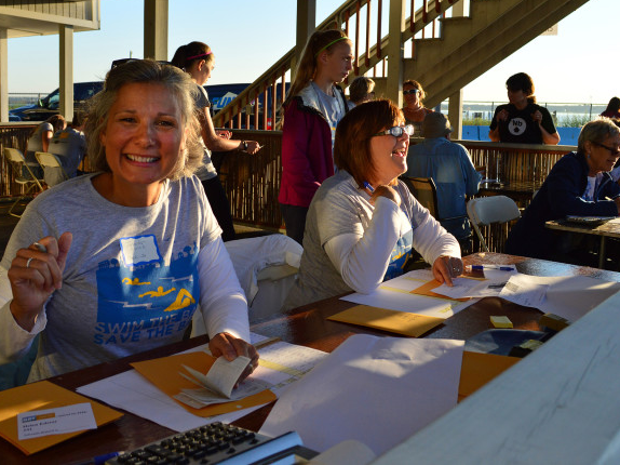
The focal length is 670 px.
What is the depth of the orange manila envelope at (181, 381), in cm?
138.8
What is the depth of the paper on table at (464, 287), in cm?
219.5
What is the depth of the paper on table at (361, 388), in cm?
120.0
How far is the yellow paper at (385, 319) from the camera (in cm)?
182.4
